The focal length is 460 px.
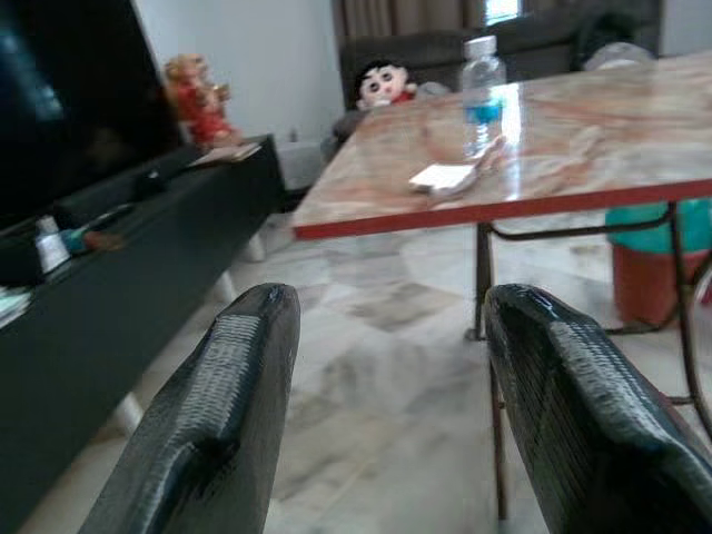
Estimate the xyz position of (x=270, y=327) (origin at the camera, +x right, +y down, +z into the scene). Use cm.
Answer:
(-1.4, 1.0, 7.2)

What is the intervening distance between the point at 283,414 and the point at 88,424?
103.6 centimetres

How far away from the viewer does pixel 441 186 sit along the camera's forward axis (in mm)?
473

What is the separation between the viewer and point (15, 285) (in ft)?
2.869

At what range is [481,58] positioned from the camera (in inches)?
21.18

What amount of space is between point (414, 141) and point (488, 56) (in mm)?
196

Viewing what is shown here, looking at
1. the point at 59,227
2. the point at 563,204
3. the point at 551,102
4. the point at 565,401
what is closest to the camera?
the point at 565,401

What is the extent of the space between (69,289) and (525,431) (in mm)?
1031

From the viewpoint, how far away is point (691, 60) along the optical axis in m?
0.961

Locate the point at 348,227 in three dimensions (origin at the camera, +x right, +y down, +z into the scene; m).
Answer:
(-0.010, -0.039, 0.471)

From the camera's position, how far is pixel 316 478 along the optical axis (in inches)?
39.85

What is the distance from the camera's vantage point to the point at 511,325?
0.085 metres

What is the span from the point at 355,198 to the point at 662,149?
0.336 metres

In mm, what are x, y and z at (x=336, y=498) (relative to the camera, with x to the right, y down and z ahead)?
(-47, 500, 957)

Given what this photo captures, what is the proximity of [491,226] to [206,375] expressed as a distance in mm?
833

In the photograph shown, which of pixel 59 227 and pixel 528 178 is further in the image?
pixel 59 227

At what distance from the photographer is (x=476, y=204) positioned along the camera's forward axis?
1.451 ft

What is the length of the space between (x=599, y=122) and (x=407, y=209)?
35.8 centimetres

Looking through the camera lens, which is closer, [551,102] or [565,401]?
[565,401]

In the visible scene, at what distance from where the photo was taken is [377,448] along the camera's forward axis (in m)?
1.053

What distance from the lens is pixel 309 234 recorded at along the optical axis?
0.483 m

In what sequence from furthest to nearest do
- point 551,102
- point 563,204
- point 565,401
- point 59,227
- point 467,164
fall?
1. point 59,227
2. point 551,102
3. point 467,164
4. point 563,204
5. point 565,401
